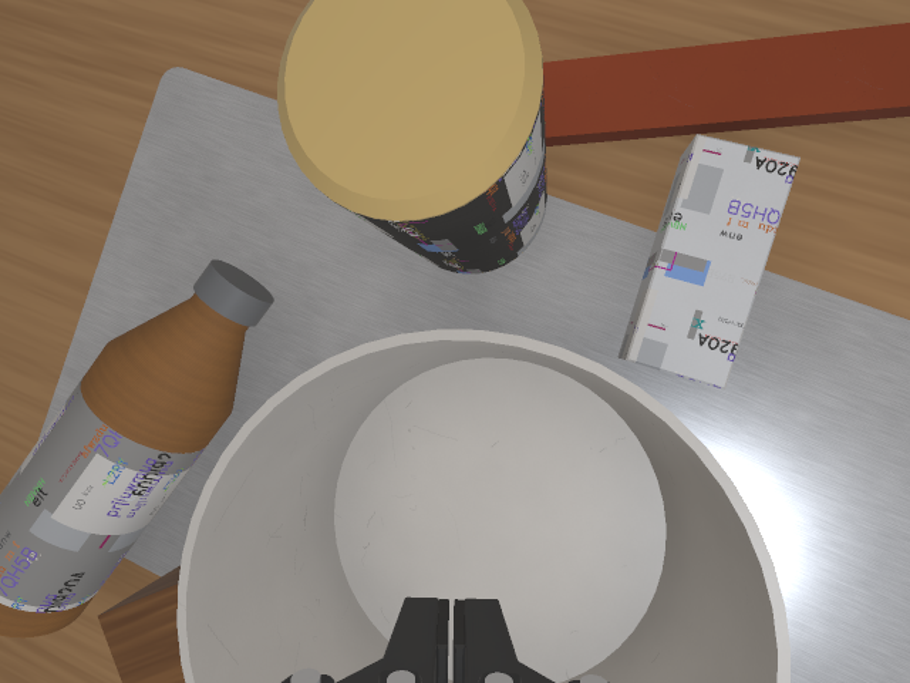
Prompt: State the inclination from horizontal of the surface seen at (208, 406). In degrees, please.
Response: ~73 deg

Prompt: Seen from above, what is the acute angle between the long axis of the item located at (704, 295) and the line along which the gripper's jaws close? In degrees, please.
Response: ~74 deg

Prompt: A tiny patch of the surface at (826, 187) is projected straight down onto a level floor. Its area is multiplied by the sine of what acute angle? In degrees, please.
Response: ~90 deg

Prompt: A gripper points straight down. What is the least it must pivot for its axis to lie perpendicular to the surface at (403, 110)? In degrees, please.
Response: ~0 deg

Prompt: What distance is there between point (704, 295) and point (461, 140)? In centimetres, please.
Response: ~12.5 centimetres

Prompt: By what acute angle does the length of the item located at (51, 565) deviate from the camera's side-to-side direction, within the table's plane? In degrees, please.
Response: ~51 deg

